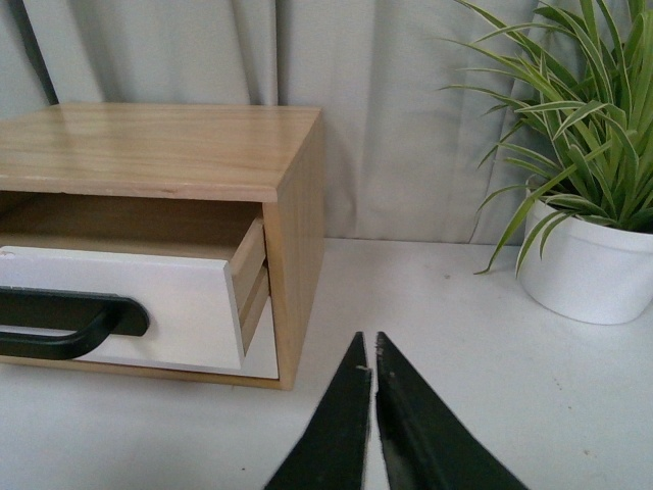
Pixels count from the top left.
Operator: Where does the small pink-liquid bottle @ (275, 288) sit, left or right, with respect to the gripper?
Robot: no small pink-liquid bottle in view
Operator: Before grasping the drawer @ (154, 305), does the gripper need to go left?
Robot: yes
